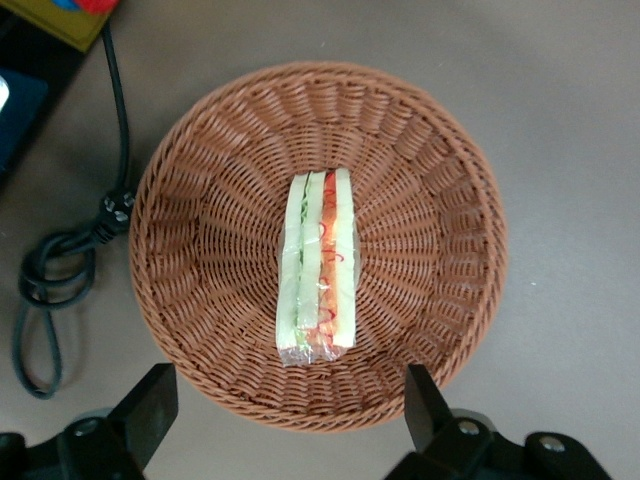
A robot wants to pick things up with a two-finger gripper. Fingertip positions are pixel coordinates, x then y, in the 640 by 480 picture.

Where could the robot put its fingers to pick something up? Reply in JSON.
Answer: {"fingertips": [[256, 293], [376, 309]]}

